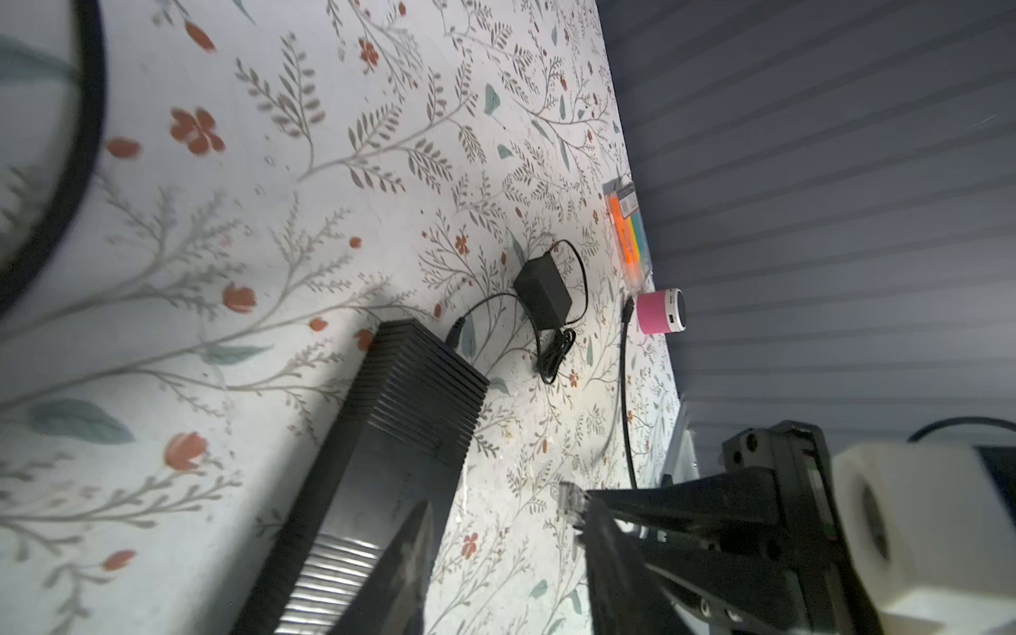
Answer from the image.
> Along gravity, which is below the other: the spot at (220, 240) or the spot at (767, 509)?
spot at (220, 240)
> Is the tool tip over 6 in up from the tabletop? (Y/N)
N
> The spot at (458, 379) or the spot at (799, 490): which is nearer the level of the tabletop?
spot at (458, 379)
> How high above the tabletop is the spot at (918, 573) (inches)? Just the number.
7.3
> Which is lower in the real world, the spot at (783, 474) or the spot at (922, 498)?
spot at (783, 474)
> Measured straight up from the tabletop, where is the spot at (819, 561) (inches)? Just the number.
6.7
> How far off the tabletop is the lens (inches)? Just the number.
6.6
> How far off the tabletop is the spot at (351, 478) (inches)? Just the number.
1.0
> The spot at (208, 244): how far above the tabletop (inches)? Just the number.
0.0
